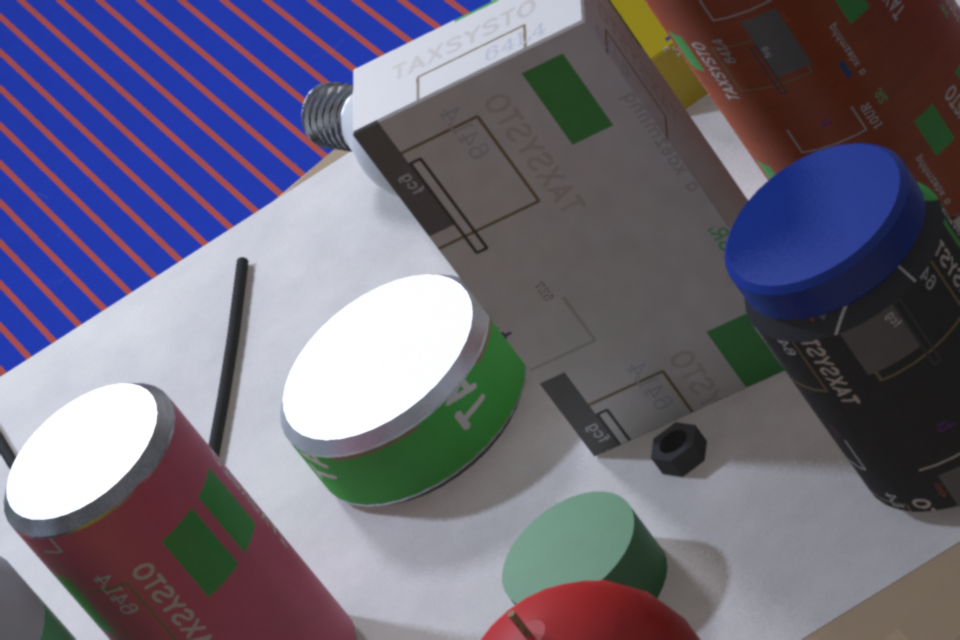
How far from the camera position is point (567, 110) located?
1412mm

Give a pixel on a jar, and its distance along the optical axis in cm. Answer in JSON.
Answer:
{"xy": [862, 312], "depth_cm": 133.2}

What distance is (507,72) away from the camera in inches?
55.22

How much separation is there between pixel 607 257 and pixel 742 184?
134mm

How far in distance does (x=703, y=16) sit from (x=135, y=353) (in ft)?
1.170

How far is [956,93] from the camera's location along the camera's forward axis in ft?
4.815

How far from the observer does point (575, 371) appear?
1.479 metres

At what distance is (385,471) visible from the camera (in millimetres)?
1528

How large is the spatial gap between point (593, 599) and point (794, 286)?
11.2 centimetres

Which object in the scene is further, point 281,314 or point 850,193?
point 281,314

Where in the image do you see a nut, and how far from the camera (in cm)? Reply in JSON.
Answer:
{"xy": [679, 449], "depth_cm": 146.7}

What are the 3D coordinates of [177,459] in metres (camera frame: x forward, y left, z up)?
(1.427, 0.097, -0.045)

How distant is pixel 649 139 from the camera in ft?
4.658

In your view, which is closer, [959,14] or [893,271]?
[893,271]

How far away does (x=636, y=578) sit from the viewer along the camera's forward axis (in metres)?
1.425

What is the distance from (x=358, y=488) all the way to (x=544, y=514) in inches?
4.07

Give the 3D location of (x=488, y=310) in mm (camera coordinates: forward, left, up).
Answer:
(1462, -3, 3)

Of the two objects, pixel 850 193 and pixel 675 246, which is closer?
pixel 850 193

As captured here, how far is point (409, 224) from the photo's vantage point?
65.57 inches
